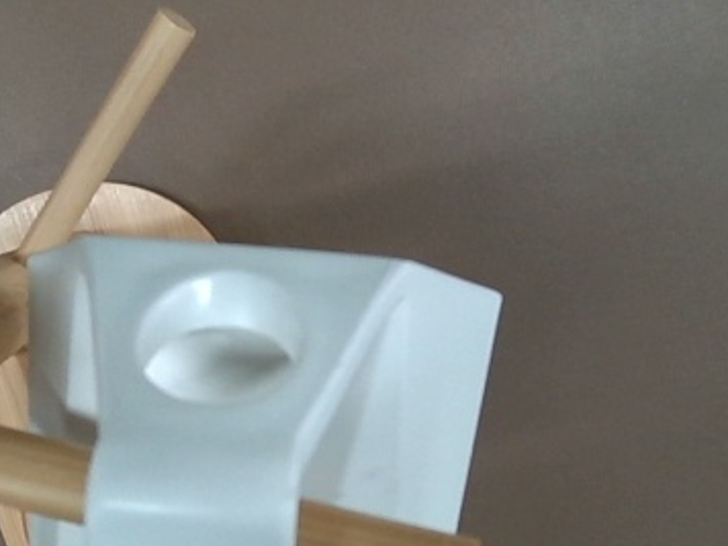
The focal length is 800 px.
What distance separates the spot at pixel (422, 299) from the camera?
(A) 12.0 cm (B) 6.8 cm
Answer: (A)
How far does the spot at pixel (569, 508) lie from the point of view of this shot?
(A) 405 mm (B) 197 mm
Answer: (A)
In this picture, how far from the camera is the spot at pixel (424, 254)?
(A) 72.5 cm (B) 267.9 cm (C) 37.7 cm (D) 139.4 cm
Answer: (C)
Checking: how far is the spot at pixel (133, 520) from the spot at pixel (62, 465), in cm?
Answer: 1.5 cm
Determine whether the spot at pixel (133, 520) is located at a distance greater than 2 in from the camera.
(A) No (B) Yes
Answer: (B)
